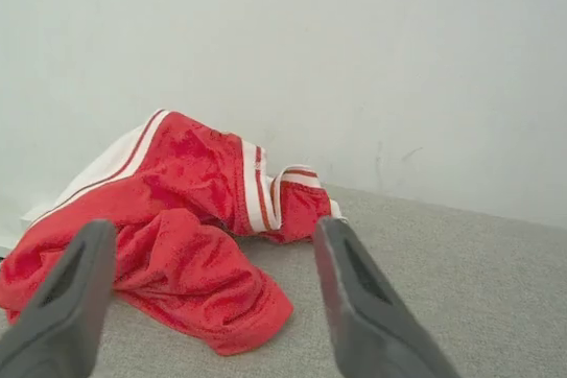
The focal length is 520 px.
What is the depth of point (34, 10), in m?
0.70
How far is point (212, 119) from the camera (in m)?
0.70
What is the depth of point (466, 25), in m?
0.56
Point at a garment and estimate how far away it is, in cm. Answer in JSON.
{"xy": [180, 236], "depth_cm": 31.3}
